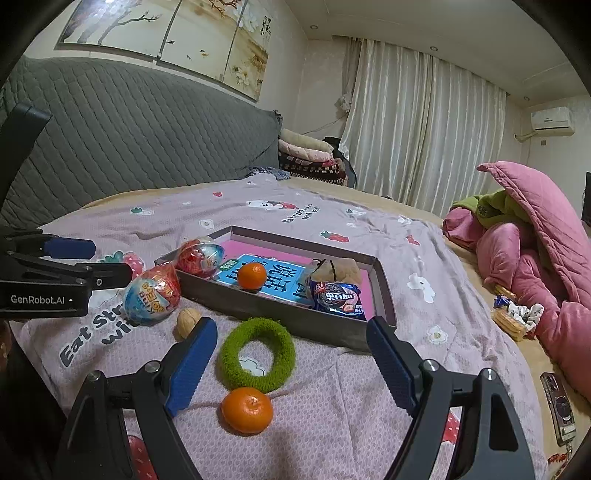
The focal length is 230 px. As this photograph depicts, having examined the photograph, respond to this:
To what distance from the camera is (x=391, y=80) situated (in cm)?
198.8

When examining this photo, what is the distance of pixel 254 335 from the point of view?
0.21 meters

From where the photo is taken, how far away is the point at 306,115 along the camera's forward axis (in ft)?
8.28

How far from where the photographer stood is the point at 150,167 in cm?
73.2

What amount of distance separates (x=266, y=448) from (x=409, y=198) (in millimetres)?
2943

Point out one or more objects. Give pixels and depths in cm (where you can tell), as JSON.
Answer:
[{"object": "green ring", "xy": [256, 355]}, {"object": "strawberry-print bedspread", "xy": [369, 424], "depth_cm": 14.0}, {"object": "loose mandarin", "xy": [246, 409], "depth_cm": 13.0}, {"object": "grey box", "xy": [384, 295], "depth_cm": 29.7}]

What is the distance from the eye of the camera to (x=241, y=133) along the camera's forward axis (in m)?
1.30

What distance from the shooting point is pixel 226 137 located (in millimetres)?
1172

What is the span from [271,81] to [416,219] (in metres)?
1.96

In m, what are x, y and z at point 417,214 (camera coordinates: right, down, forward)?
(0.749, -0.265, 1.213)

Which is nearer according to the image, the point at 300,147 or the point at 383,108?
the point at 300,147

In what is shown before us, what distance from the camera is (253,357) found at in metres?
0.20

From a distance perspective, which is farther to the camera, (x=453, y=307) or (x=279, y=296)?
(x=453, y=307)

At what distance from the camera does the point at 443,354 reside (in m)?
0.23

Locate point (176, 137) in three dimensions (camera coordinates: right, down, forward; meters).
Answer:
(-0.528, -0.547, 0.821)

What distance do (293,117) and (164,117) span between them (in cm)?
228.2

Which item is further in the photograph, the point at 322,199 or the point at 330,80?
the point at 330,80

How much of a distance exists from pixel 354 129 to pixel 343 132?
144 millimetres
